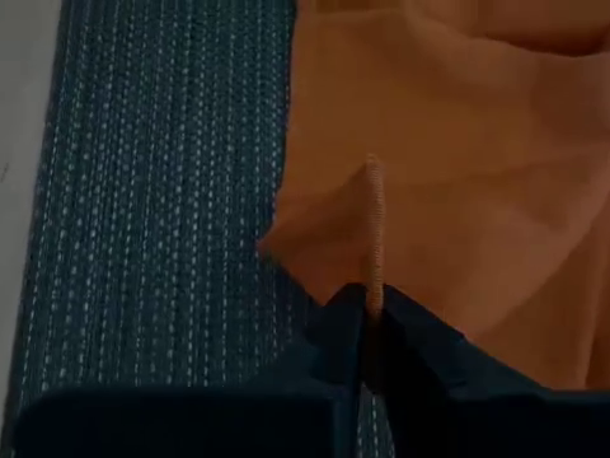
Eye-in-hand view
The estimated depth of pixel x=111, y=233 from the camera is 199 millimetres.
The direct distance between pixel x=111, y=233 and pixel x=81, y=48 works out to 106 millimetres.
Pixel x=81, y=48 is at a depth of 226 millimetres.
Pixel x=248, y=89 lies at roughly 227 millimetres from the camera.
